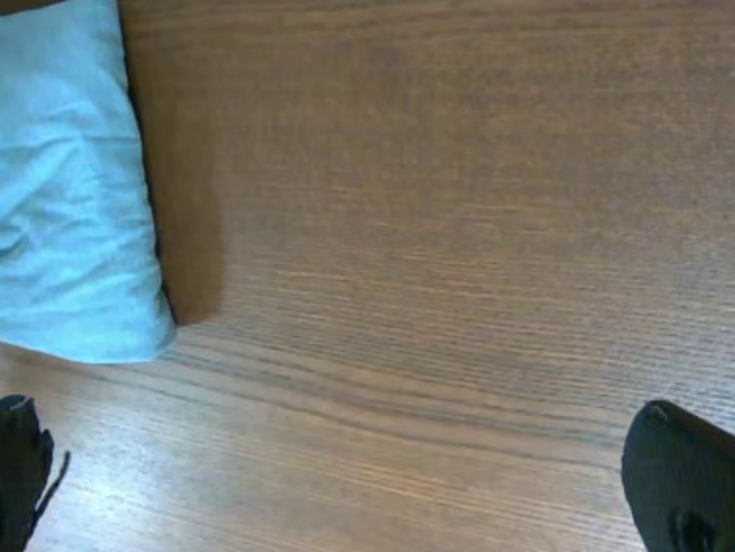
- What is the depth gap between the gripper fingertips and the cloth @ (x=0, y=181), along the approach direction only?
- ~18.9 cm
- What left-right shift would put the TCP in line with the cloth?
- Left by 15.3 cm
